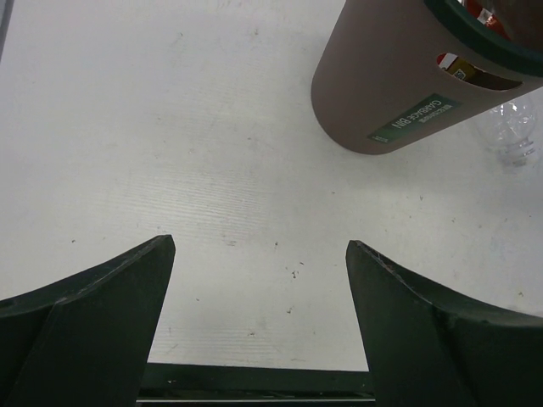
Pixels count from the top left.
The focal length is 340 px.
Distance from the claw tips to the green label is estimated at 0.210 meters.
